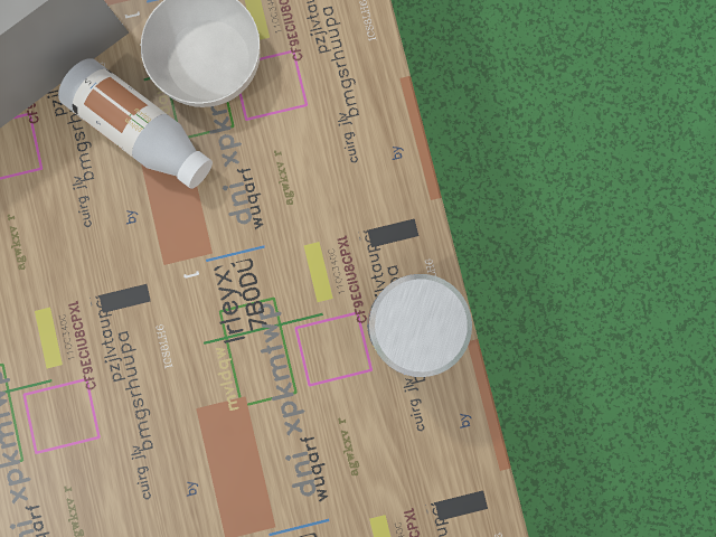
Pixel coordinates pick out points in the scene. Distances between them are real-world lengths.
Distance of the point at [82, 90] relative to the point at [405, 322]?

13 inches

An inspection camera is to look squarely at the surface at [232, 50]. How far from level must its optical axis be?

90 degrees

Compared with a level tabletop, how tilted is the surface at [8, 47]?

90 degrees

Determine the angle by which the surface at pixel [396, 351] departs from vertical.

90 degrees

